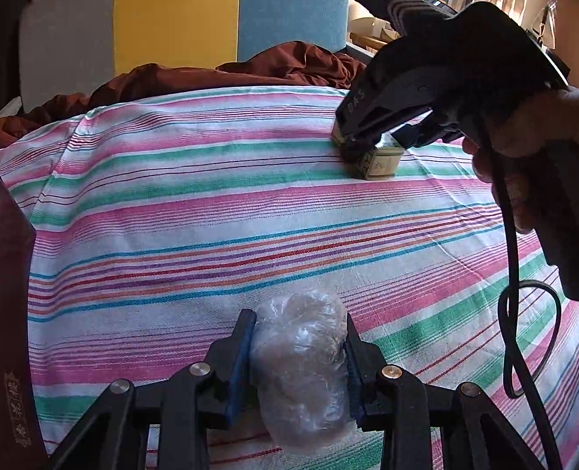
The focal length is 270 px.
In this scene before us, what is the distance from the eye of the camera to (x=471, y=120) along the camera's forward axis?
0.087 m

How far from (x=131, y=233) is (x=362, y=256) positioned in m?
0.138

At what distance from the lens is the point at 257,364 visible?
0.294ft

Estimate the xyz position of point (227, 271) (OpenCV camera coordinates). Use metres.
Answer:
(-0.032, 0.019, 0.136)

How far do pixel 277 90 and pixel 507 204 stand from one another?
0.300 meters

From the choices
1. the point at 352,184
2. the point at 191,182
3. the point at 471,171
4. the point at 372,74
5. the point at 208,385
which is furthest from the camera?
the point at 471,171

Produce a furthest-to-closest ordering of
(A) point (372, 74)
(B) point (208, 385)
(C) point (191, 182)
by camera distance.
(C) point (191, 182)
(A) point (372, 74)
(B) point (208, 385)

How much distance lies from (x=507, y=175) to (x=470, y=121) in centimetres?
2.9

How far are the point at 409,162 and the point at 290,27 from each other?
71.6cm

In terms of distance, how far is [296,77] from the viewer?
1.216ft

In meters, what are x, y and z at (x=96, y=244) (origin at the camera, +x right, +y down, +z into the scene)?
(-0.115, 0.004, 0.132)

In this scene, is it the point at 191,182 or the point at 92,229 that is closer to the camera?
the point at 92,229

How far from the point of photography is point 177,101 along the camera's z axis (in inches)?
10.49

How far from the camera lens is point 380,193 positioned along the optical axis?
0.201 metres

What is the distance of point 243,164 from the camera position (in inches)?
7.78

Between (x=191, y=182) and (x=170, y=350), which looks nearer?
(x=170, y=350)

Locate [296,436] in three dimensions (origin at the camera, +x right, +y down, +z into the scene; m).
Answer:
(0.002, 0.070, 0.075)

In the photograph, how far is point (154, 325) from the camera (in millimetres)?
110

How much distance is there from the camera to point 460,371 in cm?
11.1

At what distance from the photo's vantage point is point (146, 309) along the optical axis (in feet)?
0.374

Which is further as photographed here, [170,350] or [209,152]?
[209,152]

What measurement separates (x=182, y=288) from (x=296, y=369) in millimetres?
71

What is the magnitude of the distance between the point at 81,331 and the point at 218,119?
0.217 metres
